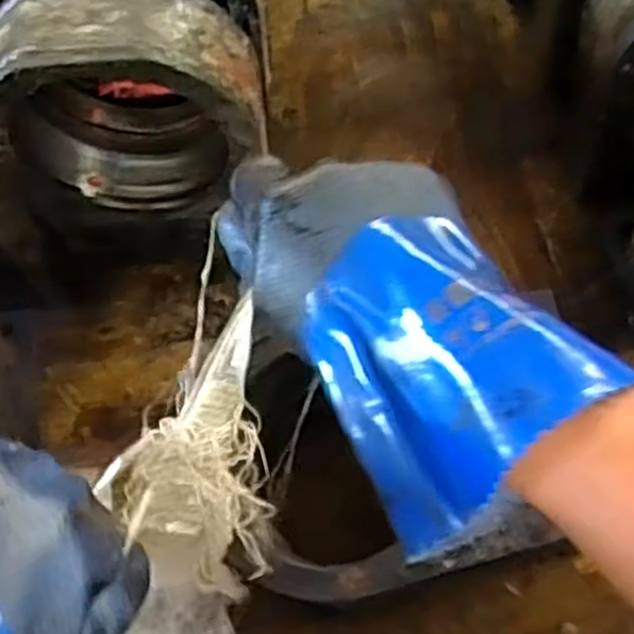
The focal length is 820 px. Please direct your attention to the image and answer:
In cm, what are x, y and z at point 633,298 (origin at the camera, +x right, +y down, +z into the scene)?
(31.7, -1.9, 81.5)

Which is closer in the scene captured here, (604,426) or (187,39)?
(604,426)

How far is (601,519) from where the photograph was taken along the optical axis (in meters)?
0.28

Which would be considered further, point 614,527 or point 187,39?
point 187,39

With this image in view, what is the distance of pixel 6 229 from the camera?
779 mm

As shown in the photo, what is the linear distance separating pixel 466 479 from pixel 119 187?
58.9 cm

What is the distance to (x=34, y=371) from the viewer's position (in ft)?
2.76

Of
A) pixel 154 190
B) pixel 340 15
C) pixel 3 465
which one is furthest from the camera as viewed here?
pixel 340 15

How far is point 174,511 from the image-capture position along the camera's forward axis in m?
0.33

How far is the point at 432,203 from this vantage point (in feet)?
1.12

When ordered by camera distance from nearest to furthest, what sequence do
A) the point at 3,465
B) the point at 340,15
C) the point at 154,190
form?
the point at 3,465 → the point at 154,190 → the point at 340,15

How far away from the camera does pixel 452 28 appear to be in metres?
1.00

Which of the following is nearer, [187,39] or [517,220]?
[187,39]

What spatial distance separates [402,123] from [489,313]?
0.68 metres

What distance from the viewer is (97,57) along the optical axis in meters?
0.61

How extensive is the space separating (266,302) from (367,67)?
71.2 cm

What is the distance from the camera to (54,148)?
2.480 feet

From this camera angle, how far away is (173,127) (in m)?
0.81

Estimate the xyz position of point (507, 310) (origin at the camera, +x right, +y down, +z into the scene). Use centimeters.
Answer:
(7.1, -0.3, 30.2)

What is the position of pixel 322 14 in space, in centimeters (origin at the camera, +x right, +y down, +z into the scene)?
(0.7, -37.9, 102.6)

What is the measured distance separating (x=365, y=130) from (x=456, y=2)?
0.785ft

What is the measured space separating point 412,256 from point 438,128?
65.0cm

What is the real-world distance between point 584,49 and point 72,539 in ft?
2.13
